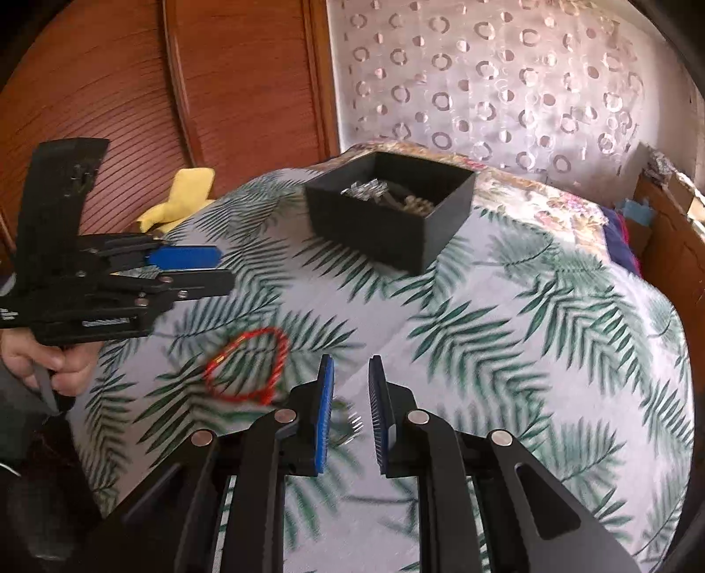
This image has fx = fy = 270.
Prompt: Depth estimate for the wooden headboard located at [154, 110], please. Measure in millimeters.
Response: About 527 mm from the camera.

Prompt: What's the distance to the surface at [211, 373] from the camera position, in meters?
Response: 0.168 m, roughly.

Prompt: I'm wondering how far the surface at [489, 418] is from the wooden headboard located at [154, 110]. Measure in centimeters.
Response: It comes to 104.0 cm.

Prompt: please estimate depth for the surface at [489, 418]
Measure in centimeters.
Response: Approximately 13.1 cm.

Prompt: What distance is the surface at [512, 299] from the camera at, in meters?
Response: The camera is 0.190 m from the surface at [512, 299].

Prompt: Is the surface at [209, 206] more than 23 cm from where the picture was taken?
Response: yes

